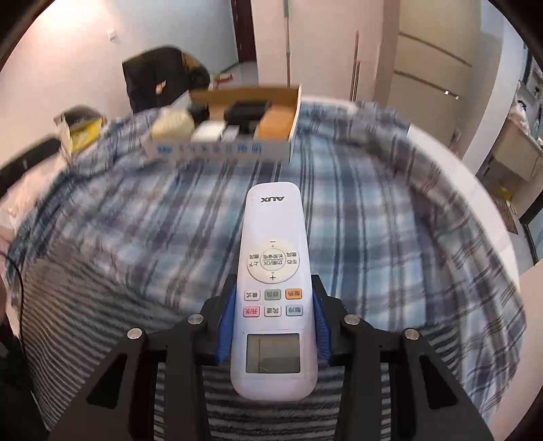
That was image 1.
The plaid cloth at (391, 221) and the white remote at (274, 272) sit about 16.5 centimetres from each other.
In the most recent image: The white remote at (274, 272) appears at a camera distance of 10.8 centimetres.
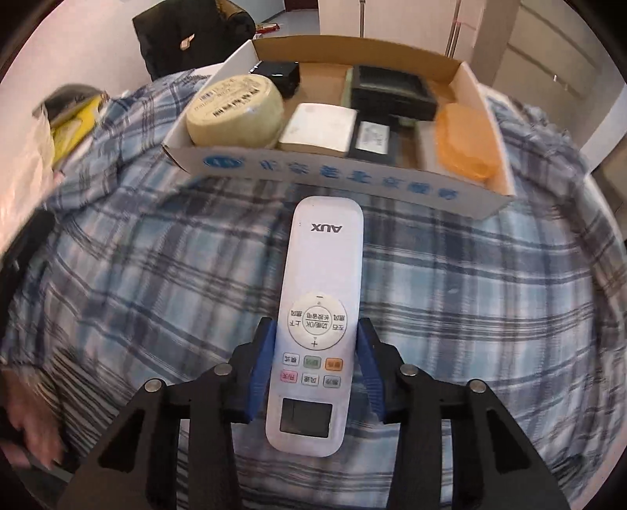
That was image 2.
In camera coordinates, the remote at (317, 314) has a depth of 11.4 centimetres.
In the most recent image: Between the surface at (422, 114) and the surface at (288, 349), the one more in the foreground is the surface at (288, 349).
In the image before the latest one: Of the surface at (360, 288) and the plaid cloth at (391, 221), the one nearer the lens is the surface at (360, 288).
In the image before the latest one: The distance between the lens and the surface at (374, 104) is 34.0 centimetres.
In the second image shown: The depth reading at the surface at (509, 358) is 11.0 centimetres.
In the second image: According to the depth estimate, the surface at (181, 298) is 13.8 centimetres from the camera.
